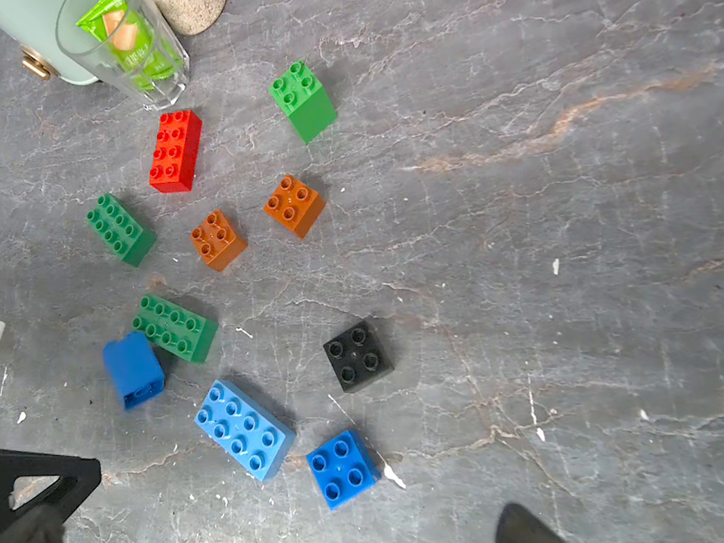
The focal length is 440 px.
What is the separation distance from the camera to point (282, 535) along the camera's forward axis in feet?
0.916

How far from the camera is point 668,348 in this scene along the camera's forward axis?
0.870 ft

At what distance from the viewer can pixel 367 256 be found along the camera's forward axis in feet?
1.031

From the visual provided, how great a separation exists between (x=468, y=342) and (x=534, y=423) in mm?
52

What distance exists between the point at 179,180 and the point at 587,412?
31.7cm

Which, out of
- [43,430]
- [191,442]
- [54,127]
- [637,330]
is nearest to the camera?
[637,330]

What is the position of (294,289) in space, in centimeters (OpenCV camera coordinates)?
(-5.1, 1.2, 32.0)

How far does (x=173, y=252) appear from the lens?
1.160ft

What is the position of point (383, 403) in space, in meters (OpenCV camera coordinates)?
(0.011, 0.078, 0.287)

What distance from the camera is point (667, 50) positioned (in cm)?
30.5

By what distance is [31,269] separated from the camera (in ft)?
1.273

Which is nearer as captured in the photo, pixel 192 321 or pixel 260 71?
pixel 192 321

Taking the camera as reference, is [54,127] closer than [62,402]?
No

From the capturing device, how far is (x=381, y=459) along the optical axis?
27.9cm

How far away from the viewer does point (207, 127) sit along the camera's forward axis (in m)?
0.377

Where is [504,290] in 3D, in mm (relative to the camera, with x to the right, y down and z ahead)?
(82, 11, 290)

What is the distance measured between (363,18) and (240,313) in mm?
242

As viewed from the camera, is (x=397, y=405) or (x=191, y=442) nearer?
(x=397, y=405)

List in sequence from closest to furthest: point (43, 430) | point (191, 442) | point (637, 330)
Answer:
point (637, 330), point (191, 442), point (43, 430)

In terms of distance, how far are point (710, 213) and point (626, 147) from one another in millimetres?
53

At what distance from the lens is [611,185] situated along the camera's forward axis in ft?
0.958

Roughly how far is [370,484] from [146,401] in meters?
0.185

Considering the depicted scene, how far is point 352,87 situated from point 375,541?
0.297 meters
